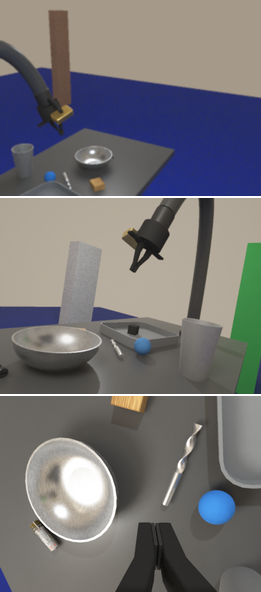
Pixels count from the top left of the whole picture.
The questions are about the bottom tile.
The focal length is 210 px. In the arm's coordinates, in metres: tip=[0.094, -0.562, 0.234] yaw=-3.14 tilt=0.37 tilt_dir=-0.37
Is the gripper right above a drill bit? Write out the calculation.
Drill bit: at (180, 467)
Going straight down, the gripper lands at: (192, 465)
Offset right in the image ≈ -0.014 m
Offset up in the image ≈ -0.002 m
Image right, in the arm's axes = (cos(yaw), sin(yaw)) = (cos(-3.14), sin(-3.14)) = (-1.000, -0.002)
Image up, in the arm's axes = (-sin(yaw), cos(yaw)) = (0.002, -1.000)
Move = offset right · image right + offset up · image up = -0.014 · (-1.000, -0.002) + (-0.002) · (0.002, -1.000) = (0.014, 0.002) m
Goal = tip + move = (0.094, -0.562) + (0.014, 0.002) = (0.108, -0.560) m
Length of the move = √(0.014² + 0.002²) = 0.014 m
Lined up (within 0.02 m)? 0.014 < 0.02, so yes
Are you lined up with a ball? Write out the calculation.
Ball: at (216, 507)
Going straight down, the gripper lands at: (192, 465)
Offset right in the image ≈ 0.035 m
Offset up in the image ≈ -0.040 m
Image right, in the arm's axes = (cos(yaw), sin(yaw)) = (cos(-3.14), sin(-3.14)) = (-1.000, -0.002)
Image up, in the arm's axes = (-sin(yaw), cos(yaw)) = (0.002, -1.000)
Move = offset right · image right + offset up · image up = 0.035 · (-1.000, -0.002) + (-0.040) · (0.002, -1.000) = (-0.035, 0.040) m
Goal = tip + move = (0.094, -0.562) + (-0.035, 0.040) = (0.059, -0.522) m
Length of the move = √((-0.035)² + 0.040²) = 0.053 m
Lined up (within 0.02 m)? 0.053 ≥ 0.02, so no
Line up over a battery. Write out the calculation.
Battery: at (44, 535)
Going straight down, the gripper lands at: (192, 465)
Offset right in the image ≈ -0.253 m
Offset up in the image ≈ -0.149 m
Image right, in the arm's axes = (cos(yaw), sin(yaw)) = (cos(-3.14), sin(-3.14)) = (-1.000, -0.002)
Image up, in the arm's axes = (-sin(yaw), cos(yaw)) = (0.002, -1.000)
Move = offset right · image right + offset up · image up = -0.253 · (-1.000, -0.002) + (-0.149) · (0.002, -1.000) = (0.253, 0.150) m
Goal = tip + move = (0.094, -0.562) + (0.253, 0.150) = (0.347, -0.412) m
Length of the move = √(0.253² + 0.150²) = 0.294 m
Already lined up (within 0.02 m)? 0.294 ≥ 0.02, so no
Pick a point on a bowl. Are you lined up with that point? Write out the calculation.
Bowl: at (71, 489)
Going straight down, the gripper lands at: (192, 465)
Offset right in the image ≈ -0.192 m
Offset up in the image ≈ -0.054 m
Image right, in the arm's axes = (cos(yaw), sin(yaw)) = (cos(-3.14), sin(-3.14)) = (-1.000, -0.002)
Image up, in the arm's axes = (-sin(yaw), cos(yaw)) = (0.002, -1.000)
Move = offset right · image right + offset up · image up = -0.192 · (-1.000, -0.002) + (-0.054) · (0.002, -1.000) = (0.192, 0.054) m
Goal = tip + move = (0.094, -0.562) + (0.192, 0.054) = (0.286, -0.508) m
Length of the move = √(0.192² + 0.054²) = 0.199 m
Lined up (within 0.02 m)? 0.199 ≥ 0.02, so no
